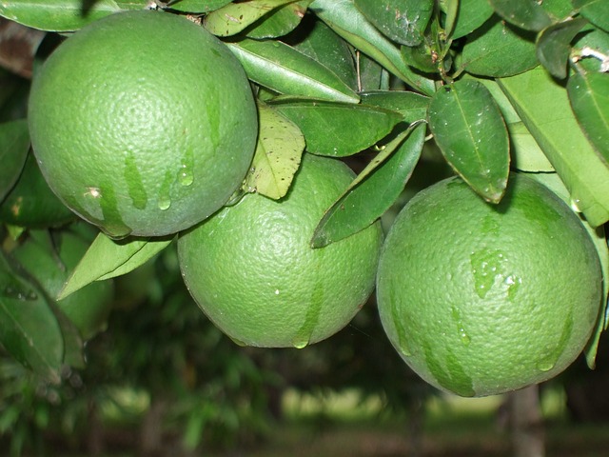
Prompt: Find the true width of the unripe citrus fruit near x=143, y=123. Give it in centimetres. Digits only.
Response: 7.3

Prompt: The unripe citrus fruit near x=143, y=123 to the green leaf near x=289, y=70, how far (centimetres)? Digits only.
Response: 6.4

